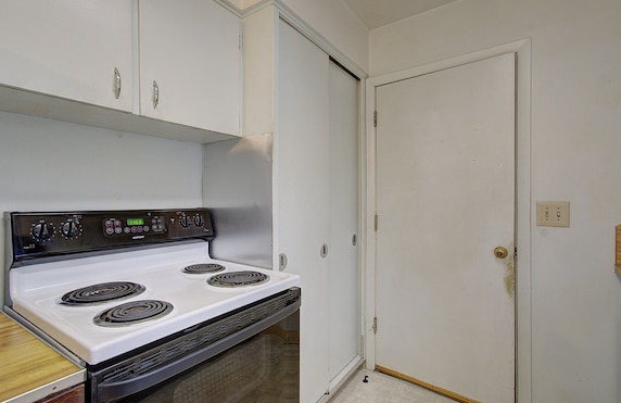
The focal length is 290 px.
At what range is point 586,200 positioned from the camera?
1.50 metres

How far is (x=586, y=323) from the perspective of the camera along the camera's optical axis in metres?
1.50

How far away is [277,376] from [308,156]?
103 cm

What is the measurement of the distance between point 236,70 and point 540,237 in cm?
182

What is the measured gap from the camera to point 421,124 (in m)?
1.93

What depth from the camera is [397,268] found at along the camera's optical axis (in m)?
2.03

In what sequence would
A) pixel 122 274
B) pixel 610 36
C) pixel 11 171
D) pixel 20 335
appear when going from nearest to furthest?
pixel 20 335
pixel 11 171
pixel 122 274
pixel 610 36

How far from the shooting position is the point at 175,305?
86cm

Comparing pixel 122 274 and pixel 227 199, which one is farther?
pixel 227 199

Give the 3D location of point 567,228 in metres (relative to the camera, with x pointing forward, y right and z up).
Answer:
(1.54, 1.34, -0.14)

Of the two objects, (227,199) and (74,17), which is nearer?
(74,17)

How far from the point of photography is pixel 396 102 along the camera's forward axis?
203 cm

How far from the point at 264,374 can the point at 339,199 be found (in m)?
1.17

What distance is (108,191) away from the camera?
3.98 feet

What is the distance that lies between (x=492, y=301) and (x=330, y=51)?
176 cm

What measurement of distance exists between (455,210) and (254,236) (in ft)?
4.12

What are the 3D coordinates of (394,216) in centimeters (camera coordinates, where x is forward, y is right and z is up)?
(204, 59, -11)

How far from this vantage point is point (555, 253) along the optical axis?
157cm

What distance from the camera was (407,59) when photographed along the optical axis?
200 centimetres

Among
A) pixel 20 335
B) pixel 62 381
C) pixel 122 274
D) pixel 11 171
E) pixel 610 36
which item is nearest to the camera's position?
pixel 62 381

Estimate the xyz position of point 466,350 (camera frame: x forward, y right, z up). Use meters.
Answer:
(1.79, 0.95, -0.91)

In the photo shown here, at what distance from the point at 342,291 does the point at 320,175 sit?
0.83 meters

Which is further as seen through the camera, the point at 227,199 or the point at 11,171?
the point at 227,199
